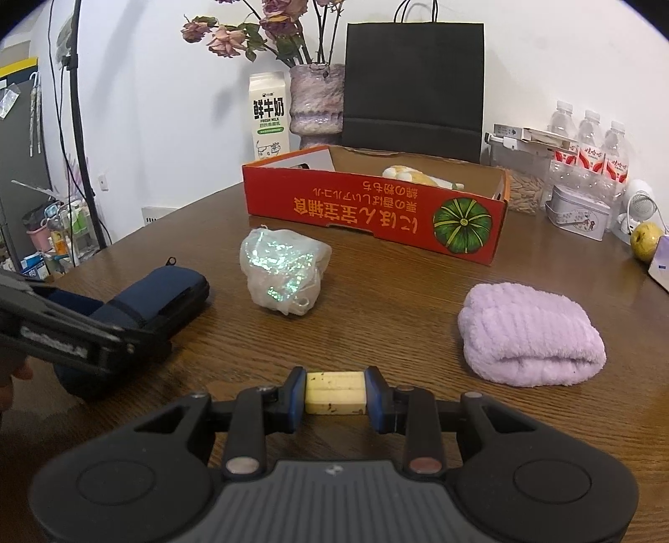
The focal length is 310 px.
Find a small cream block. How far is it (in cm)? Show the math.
Pixel: (335, 386)
Edges: (335, 371), (335, 414)
Apparent size = 414 - 371 = 43 px
Actual size ≈ 2.0 cm
Distance = focal length × actual size / apparent size = 310 × 2.0 / 43 = 14.4 cm
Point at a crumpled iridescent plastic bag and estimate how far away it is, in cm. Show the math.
Pixel: (284, 267)
Edges: (239, 256), (320, 283)
Apparent size = √((320 - 239)² + (283 - 256)²) = 85 px
Actual size ≈ 5.7 cm
Distance = focal length × actual size / apparent size = 310 × 5.7 / 85 = 20.8 cm
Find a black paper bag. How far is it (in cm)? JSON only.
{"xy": [414, 84], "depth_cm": 41.6}
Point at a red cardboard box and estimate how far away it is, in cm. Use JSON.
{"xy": [356, 209], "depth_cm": 32.8}
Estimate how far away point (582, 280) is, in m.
0.270
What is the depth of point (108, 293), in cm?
25.9
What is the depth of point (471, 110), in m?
0.393
